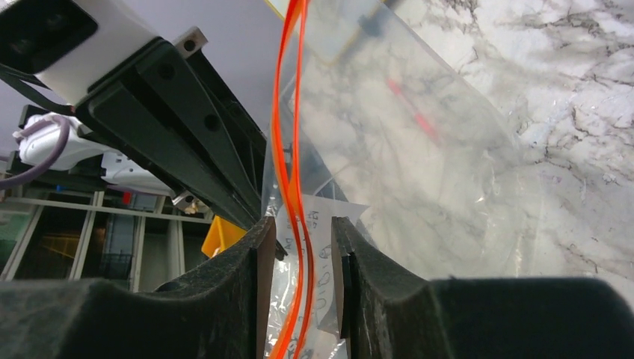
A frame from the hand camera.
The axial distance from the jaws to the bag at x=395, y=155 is 21.9 centimeters.
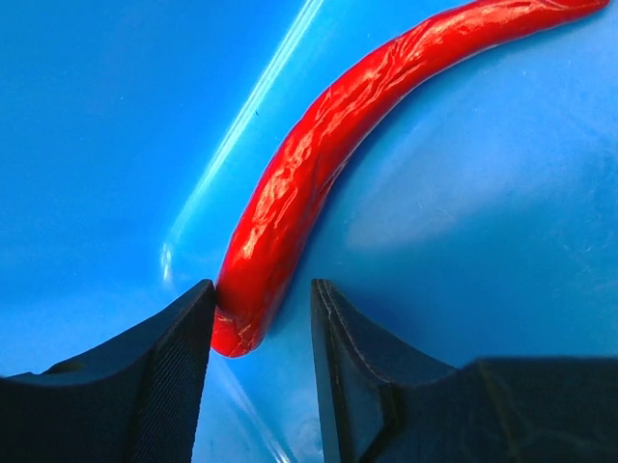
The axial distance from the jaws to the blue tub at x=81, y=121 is 3.9 centimeters.
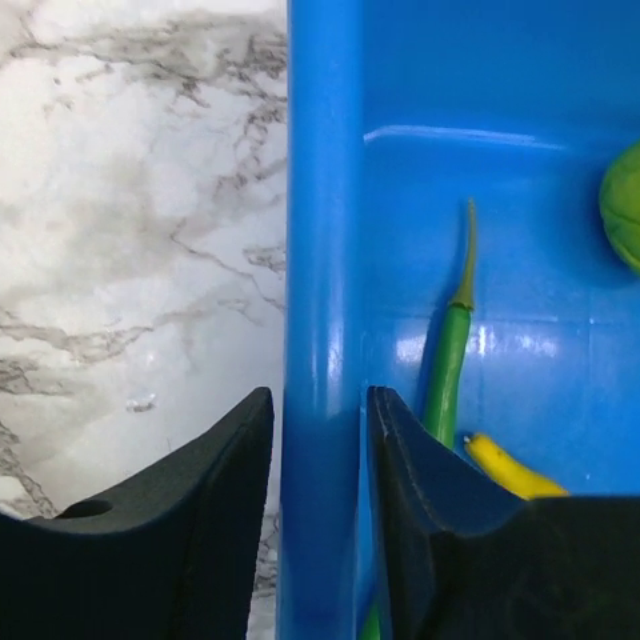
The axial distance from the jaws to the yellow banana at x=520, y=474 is 2.9 centimeters.
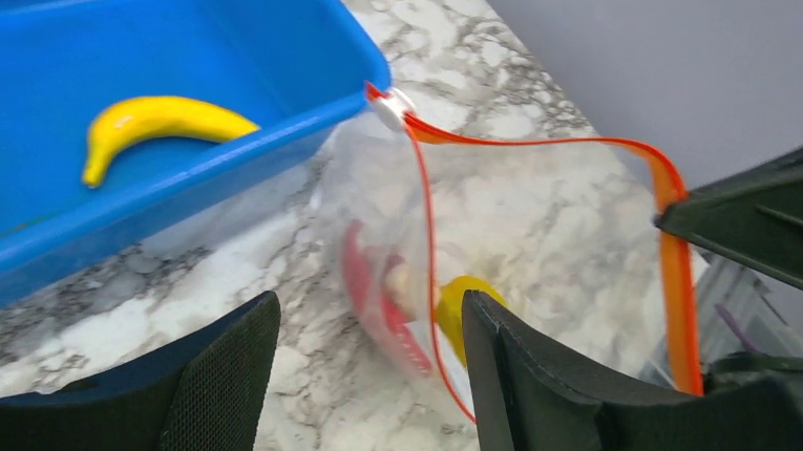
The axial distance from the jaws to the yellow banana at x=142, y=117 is 24.0 centimeters.
